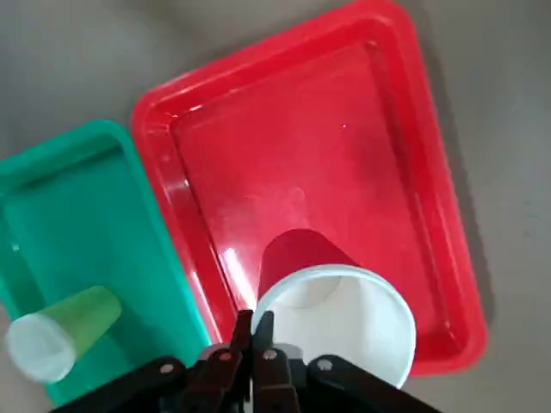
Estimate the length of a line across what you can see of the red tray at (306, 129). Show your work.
Actual span ~ 25.4 cm
Opposite edges: (174, 242), (449, 175)
Span in pixels = sqrt((449 - 174)**2 + (242 - 175)**2) = 283 px
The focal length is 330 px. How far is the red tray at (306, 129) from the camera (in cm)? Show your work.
Distance from the camera = focal length * actual span / span in pixels = 330 * 25.4 / 283 = 29.6 cm
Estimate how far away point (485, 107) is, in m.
0.271
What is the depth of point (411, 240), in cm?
30.8
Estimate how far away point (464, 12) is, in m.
0.259
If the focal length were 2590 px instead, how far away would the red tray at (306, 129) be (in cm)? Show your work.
Distance from the camera = focal length * actual span / span in pixels = 2590 * 25.4 / 283 = 232.5 cm
